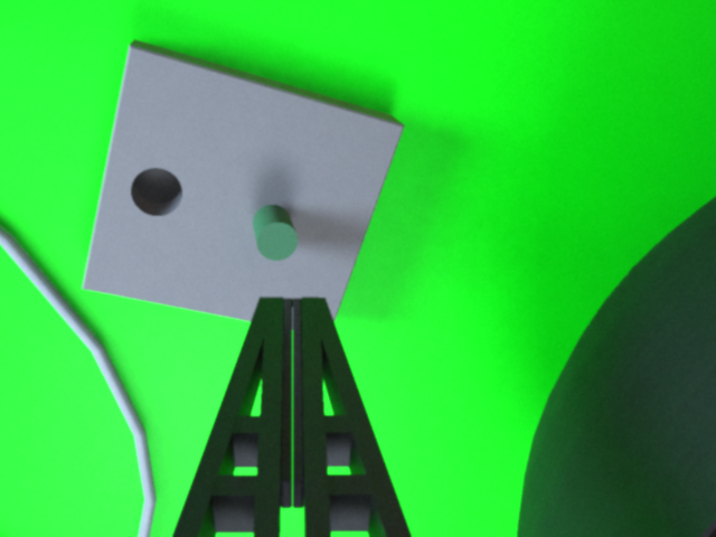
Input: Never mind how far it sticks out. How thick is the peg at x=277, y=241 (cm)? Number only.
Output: 1.0
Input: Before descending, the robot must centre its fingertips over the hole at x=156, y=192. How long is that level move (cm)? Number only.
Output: 2.7
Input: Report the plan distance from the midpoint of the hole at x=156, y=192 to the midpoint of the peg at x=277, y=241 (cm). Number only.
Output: 3.0
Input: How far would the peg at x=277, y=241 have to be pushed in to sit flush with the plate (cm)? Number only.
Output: 1.3
